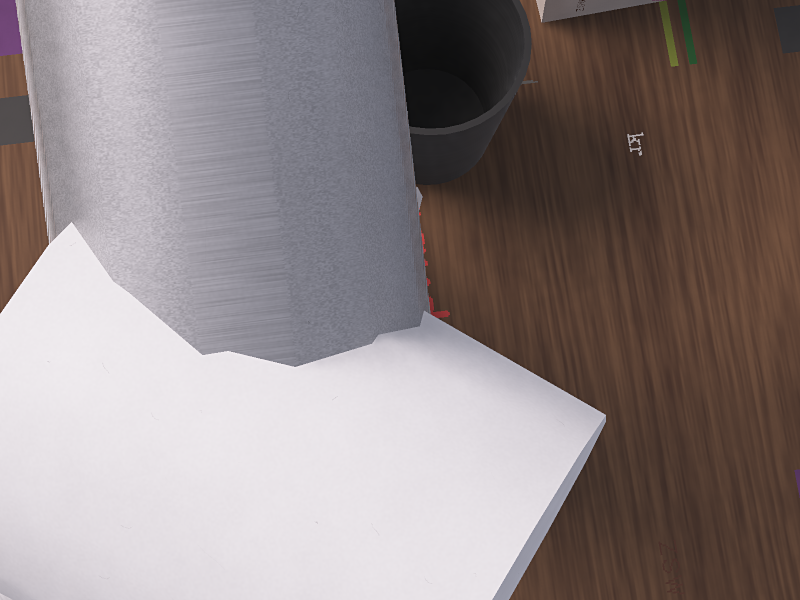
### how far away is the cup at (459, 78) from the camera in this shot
approx. 0.913 m

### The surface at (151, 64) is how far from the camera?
approx. 0.344 m

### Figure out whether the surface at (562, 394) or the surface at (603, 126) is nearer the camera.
the surface at (562, 394)

